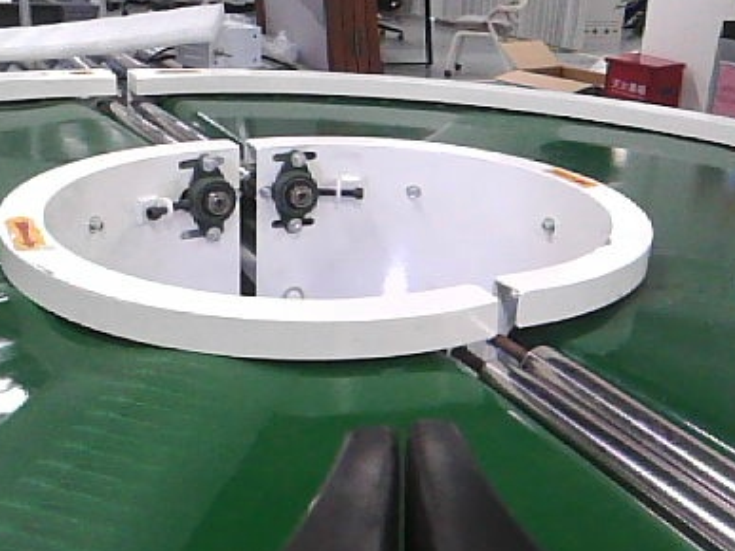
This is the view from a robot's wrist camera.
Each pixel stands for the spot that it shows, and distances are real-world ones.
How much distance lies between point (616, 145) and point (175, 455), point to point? approx 107.4cm
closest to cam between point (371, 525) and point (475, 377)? Point (371, 525), I think.
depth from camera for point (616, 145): I'd say 147.1cm.
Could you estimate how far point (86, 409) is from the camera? Depth: 62.4cm.
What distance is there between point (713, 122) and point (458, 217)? Roughly 59.6cm in a straight line.
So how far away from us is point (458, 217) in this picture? Maybe 119.0cm.
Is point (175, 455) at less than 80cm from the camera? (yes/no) Yes
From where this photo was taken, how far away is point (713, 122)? 153.5cm, roughly.
